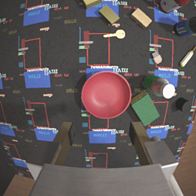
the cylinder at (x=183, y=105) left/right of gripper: right
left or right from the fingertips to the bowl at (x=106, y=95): right
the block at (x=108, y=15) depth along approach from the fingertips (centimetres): 16.7
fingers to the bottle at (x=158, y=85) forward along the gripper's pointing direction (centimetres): 9.9
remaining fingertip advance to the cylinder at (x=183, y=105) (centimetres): 15.3
